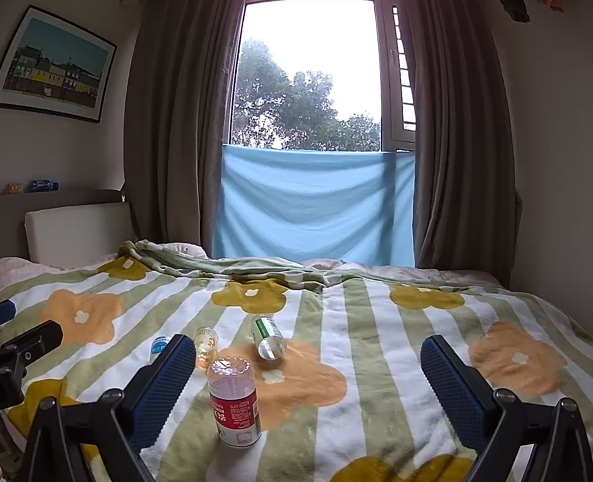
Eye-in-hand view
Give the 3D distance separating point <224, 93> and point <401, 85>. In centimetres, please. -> Around 96.9 cm.
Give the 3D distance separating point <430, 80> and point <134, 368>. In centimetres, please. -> Around 158.8 cm.
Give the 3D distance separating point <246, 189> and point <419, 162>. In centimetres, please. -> Around 90.3 cm.
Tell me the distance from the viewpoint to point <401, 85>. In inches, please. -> Around 49.9 in.
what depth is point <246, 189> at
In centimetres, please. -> Around 142.4 cm.
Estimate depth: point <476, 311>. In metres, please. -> Around 0.602 m.
